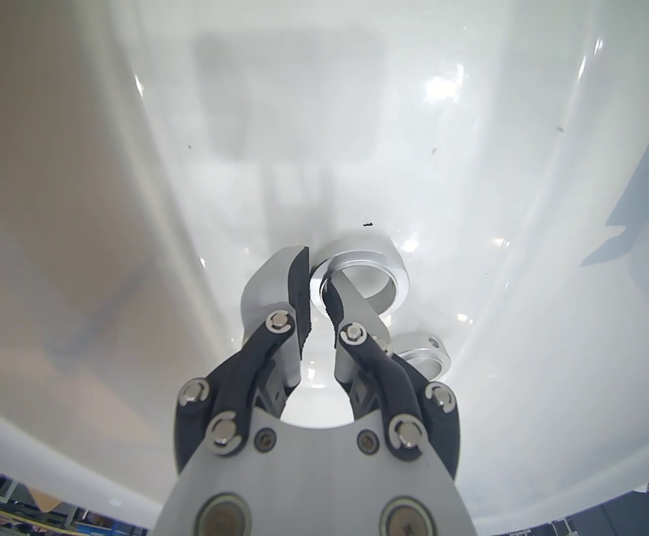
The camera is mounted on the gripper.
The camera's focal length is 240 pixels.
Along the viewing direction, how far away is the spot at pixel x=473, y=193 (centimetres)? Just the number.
11.1

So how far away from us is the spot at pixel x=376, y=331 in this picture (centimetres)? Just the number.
9.3

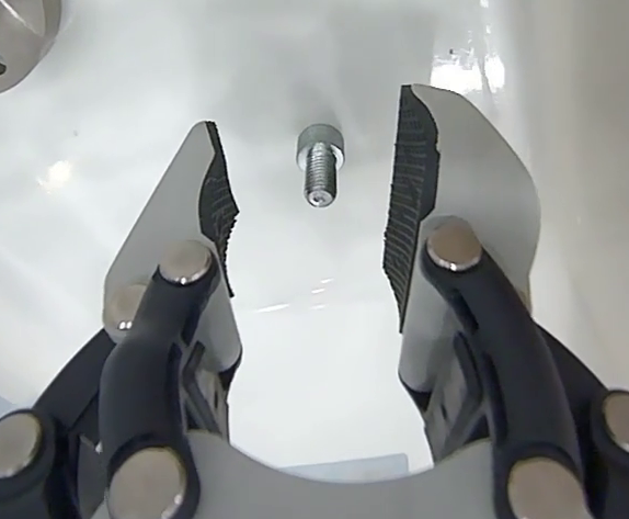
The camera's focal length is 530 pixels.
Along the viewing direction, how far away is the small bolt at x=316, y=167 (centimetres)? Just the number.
13.4

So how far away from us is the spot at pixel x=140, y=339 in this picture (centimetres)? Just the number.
8.1

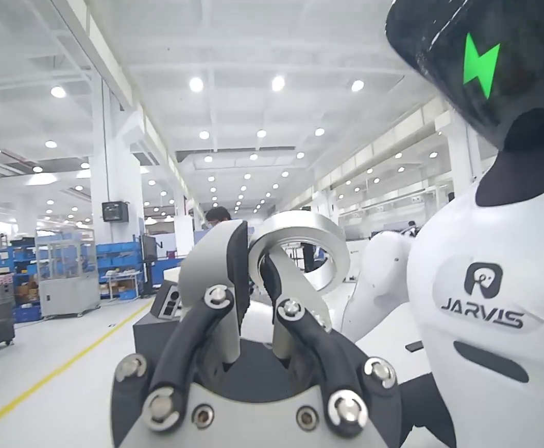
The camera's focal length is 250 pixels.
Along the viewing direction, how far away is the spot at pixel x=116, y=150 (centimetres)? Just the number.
562.5

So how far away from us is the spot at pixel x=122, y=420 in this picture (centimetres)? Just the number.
5.4

